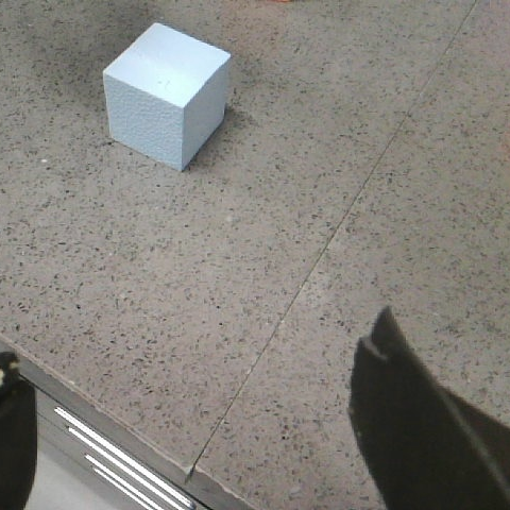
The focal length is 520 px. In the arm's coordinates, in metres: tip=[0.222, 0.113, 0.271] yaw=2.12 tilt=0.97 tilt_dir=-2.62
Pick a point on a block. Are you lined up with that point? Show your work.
Block: pixel (166, 85)
Spot straight below the gripper: (183, 506)
Offset right in the image ≈ -0.007 m
Offset up in the image ≈ 0.221 m
Image right, in the arm's axes = (cos(yaw), sin(yaw)) = (cos(2.12), sin(2.12)) = (-0.522, 0.853)
Image up, in the arm's axes = (-sin(yaw), cos(yaw)) = (-0.853, -0.522)
Move = offset right × image right + offset up × image up = -0.007 × (-0.522, 0.853) + 0.221 × (-0.853, -0.522) = (-0.185, -0.121) m
New position = tip + move = (0.222, 0.113) + (-0.185, -0.121) = (0.037, -0.008) m
Distance to move = √((-0.185)² + (-0.121)²) = 0.221 m
Lined up (within 0.02 m)? 0.221 ≥ 0.02, so no
